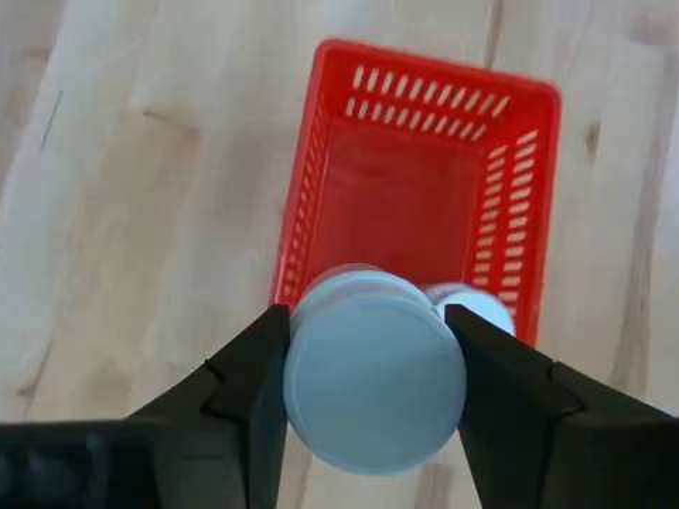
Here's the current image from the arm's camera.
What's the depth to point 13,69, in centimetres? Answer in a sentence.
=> From where the picture was taken, point 13,69 is about 24.1 cm away.
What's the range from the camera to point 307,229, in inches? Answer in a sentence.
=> Along the camera's viewing axis, point 307,229 is 9.3 in out.
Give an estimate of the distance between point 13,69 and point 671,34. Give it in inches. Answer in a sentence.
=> The distance of point 13,69 from point 671,34 is about 15.0 in.
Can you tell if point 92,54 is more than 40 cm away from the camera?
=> no
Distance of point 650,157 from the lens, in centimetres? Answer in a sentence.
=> Point 650,157 appears at a camera distance of 27.3 cm.
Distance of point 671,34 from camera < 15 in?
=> yes
